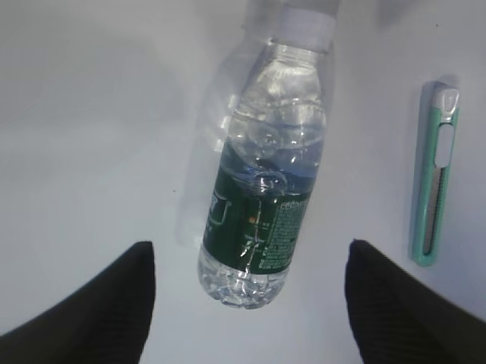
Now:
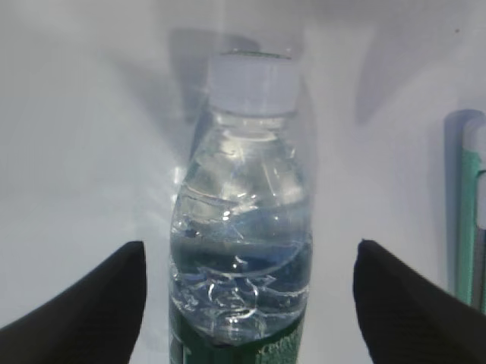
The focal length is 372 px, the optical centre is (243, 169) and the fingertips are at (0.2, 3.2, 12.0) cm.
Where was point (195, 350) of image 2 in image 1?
[235, 202]
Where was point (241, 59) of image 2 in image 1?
[302, 9]
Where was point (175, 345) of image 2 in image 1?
[218, 206]
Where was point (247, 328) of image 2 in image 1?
[274, 186]
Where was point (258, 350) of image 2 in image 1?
[278, 205]
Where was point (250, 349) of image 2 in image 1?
[273, 202]
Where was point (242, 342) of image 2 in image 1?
[269, 196]
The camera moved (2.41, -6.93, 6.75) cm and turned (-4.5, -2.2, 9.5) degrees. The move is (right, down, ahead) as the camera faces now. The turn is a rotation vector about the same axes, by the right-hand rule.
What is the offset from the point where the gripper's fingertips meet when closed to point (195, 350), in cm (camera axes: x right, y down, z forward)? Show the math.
Match in image 1: (235, 202)
Lens distortion: small
With the camera's turn undone = (235, 202) rotated by (4.5, 2.2, -9.5) degrees = (252, 173)
Parallax in y = 173 − 350 = -177 px
Pixels from centre = 173 − 169 = 4 px
Depth = (focal length × move down − pixels from centre × move ahead) ÷ parallax = (372 × (-6.93) − 4 × 6.75) ÷ (-177) = (-2577.96 − 27) ÷ (-177) = -2604.96 ÷ (-177) = 14.7 cm
Right of the camera = (x − centre x) × depth ÷ focal length = (195 − 243) × 14.7 ÷ 372 = -1.9 cm
Down from the camera = (y − centre y) × depth ÷ focal length = (350 − 169) × 14.7 ÷ 372 = 7.2 cm
From the fingertips = (right, down, depth) − fingertips = (-1.9, 7.2, 14.7) − (0.2, 3.2, 12.0) = (-2.1, 4.0, 2.7) cm
Between the fingers? no
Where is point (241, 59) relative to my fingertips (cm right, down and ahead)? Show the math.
Match in image 1: (302, 9)
Lens distortion: small
With the camera's turn undone = (302, 9) rotated by (4.5, 2.2, -9.5) degrees = (288, -37)
Parallax in y = -37 − 59 = -96 px
Pixels from centre = -37 − 169 = -206 px
Depth = (focal length × move down − pixels from centre × move ahead) ÷ parallax = (372 × (-6.93) − (-206) × 6.75) ÷ (-96) = (-2577.96 − (-1390.5)) ÷ (-96) = -1187.46 ÷ (-96) = 12.4 cm
Right of the camera = (x − centre x) × depth ÷ focal length = (241 − 243) × 12.4 ÷ 372 = -0.1 cm
Down from the camera = (y − centre y) × depth ÷ focal length = (59 − 169) × 12.4 ÷ 372 = -3.7 cm
From the fingertips = (right, down, depth) − fingertips = (-0.1, -3.7, 12.4) − (0.2, 3.2, 12.0) = (-0.3, -6.9, 0.4) cm
Between the fingers? no
